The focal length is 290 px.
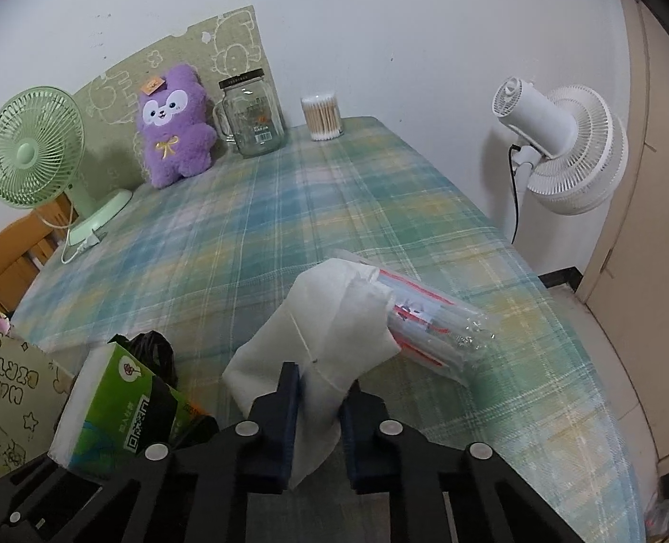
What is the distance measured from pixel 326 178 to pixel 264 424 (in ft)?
0.912

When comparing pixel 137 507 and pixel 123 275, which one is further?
pixel 123 275

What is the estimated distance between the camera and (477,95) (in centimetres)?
49.7

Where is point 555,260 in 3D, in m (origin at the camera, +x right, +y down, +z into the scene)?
(0.856, -0.066, 0.894)

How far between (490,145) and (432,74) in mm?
223

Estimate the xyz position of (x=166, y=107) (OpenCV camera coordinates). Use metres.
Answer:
(-0.273, -0.284, 0.376)

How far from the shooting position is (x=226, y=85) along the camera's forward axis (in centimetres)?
35.5

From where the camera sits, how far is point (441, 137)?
1.844 ft

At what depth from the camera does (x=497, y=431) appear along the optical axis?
103 mm

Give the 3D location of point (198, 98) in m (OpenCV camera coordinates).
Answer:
(-0.223, -0.301, 0.397)

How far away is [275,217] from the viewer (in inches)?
10.58

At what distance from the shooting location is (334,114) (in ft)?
1.345

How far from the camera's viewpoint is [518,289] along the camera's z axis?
0.159m

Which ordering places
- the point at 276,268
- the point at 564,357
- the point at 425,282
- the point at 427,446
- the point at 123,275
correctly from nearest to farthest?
the point at 427,446 → the point at 564,357 → the point at 425,282 → the point at 276,268 → the point at 123,275

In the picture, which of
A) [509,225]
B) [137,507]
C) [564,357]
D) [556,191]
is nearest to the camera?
[137,507]

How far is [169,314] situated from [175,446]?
0.424 feet

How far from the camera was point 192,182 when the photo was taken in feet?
1.359

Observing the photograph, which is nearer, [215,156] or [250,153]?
[250,153]

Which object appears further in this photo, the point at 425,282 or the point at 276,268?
the point at 276,268

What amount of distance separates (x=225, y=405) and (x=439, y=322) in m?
0.118

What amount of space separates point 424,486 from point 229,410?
11.5cm

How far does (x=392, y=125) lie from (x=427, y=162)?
0.284 m

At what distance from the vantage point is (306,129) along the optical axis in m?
0.499
